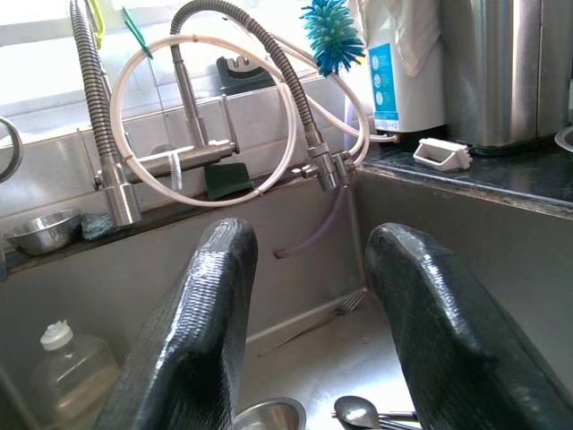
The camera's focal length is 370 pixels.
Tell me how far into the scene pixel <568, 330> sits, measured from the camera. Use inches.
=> Depth: 11.1 in.
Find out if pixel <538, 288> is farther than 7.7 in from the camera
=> yes
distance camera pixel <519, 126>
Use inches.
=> Approximately 15.2 in.
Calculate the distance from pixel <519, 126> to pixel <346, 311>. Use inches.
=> Best guess: 13.5 in.
